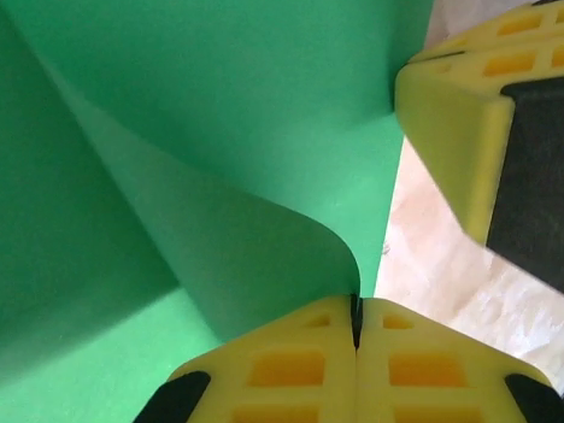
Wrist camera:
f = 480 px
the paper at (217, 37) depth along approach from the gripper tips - 0.017 m
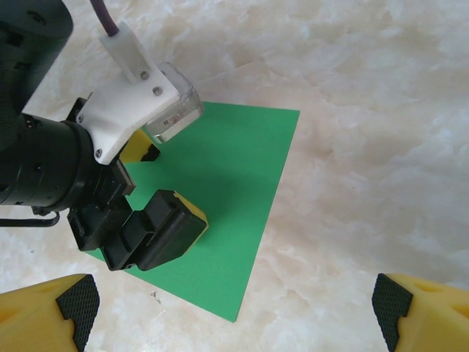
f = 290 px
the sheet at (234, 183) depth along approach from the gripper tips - 0.168 m
